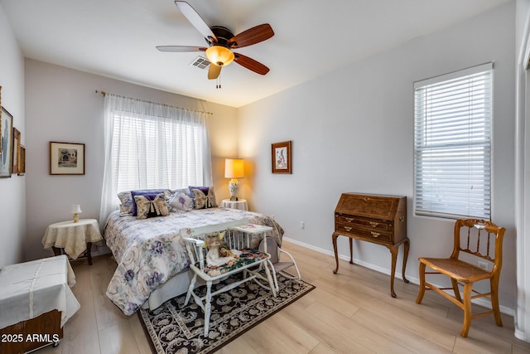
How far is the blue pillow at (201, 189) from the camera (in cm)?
377.1
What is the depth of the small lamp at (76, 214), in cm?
284.0
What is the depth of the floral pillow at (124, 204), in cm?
314.8
